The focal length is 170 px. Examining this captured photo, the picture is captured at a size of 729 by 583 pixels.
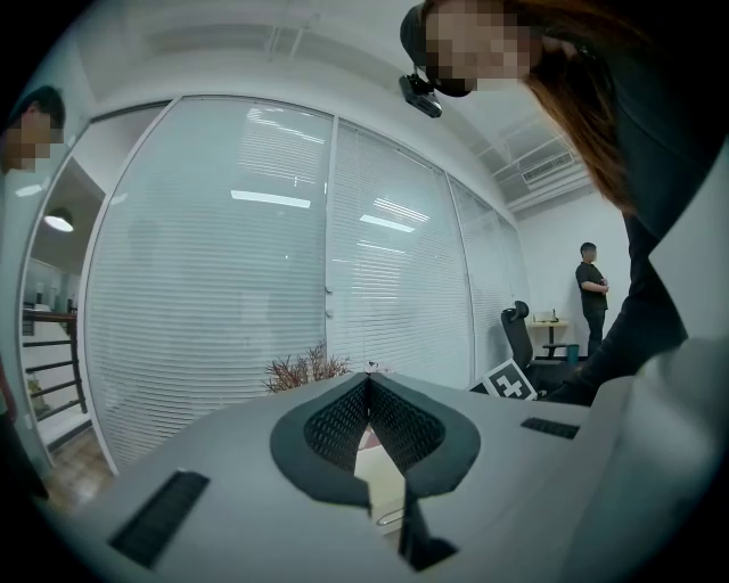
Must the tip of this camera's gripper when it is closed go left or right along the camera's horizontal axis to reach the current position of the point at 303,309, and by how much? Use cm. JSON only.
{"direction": "left", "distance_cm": 24.9}

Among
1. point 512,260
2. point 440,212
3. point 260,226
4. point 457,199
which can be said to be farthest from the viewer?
point 512,260

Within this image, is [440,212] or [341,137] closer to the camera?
[341,137]

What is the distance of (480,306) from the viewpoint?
1.264 meters

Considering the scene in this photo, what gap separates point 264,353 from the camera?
1.795ft

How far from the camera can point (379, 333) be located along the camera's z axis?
0.781 metres

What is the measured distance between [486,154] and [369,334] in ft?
11.121

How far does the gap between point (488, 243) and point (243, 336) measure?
210.7 centimetres

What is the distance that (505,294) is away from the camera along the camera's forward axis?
63.33 inches

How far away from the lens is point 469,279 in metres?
1.215

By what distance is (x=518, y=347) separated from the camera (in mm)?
1134

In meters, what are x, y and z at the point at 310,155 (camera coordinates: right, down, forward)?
(-0.289, -0.709, 0.735)

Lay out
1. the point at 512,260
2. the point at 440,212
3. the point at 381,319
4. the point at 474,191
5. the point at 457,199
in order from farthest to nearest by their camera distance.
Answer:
the point at 512,260 > the point at 474,191 > the point at 457,199 > the point at 440,212 > the point at 381,319

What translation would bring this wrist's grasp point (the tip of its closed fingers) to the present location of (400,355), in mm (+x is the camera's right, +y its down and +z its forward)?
(163, 269, 708)

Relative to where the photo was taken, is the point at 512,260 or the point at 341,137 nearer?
the point at 341,137

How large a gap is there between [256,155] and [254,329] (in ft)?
2.572

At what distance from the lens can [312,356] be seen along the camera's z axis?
0.469m

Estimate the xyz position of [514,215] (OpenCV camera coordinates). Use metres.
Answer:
(2.837, -1.451, 2.532)

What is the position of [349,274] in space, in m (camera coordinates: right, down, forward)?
(-0.074, -0.072, 0.748)

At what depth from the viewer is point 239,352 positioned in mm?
505

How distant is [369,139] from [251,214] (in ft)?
3.210

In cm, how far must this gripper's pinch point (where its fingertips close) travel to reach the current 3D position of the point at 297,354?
59.1

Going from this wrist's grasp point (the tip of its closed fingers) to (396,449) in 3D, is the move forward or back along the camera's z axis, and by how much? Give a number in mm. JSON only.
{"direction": "back", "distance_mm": 38}

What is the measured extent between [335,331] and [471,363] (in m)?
1.078

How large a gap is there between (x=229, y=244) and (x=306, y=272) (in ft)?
1.046

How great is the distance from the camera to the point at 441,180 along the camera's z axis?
1308mm

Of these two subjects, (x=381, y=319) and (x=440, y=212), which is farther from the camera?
(x=440, y=212)
